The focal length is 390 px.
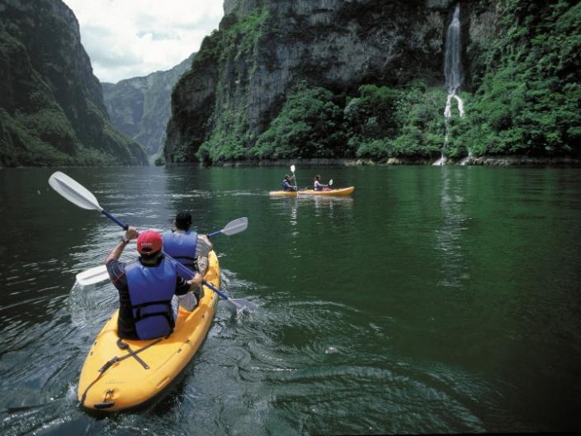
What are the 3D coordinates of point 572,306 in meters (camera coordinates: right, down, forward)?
(4.45, 1.40, 6.16)

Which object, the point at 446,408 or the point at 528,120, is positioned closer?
the point at 446,408

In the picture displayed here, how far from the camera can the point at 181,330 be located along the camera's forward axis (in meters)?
4.95

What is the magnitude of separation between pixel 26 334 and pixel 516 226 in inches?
494

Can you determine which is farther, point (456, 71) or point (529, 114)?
point (456, 71)

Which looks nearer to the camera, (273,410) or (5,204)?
(273,410)

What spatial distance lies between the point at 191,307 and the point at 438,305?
3.97 metres

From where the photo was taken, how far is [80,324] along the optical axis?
611cm

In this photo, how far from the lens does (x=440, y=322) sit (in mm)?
5809

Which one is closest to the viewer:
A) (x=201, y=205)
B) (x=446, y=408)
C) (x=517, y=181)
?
(x=446, y=408)

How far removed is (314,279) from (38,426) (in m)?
5.21

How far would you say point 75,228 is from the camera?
1395 centimetres

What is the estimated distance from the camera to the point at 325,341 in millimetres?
5340

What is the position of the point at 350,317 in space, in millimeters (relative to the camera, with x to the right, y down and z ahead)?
(935, 1554, 6086)

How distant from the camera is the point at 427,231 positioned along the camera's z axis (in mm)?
11914

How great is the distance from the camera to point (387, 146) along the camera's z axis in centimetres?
6950

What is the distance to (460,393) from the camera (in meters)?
4.10

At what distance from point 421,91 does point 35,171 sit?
73771mm

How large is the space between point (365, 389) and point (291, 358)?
1.03 meters

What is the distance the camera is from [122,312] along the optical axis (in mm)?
4539

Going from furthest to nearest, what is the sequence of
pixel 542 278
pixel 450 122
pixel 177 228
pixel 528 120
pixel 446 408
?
pixel 450 122 → pixel 528 120 → pixel 542 278 → pixel 177 228 → pixel 446 408

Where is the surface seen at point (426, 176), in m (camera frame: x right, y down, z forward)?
(12.13, -3.72, 34.81)

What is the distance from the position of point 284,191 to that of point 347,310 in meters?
17.2
